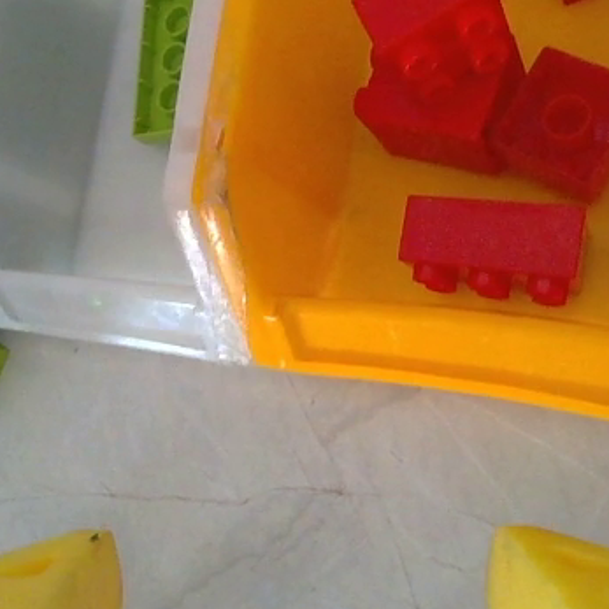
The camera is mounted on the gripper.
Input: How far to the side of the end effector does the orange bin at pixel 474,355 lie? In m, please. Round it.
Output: That's 0.05 m to the right.
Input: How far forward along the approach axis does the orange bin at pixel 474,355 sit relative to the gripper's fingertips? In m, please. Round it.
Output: 0.09 m or so.
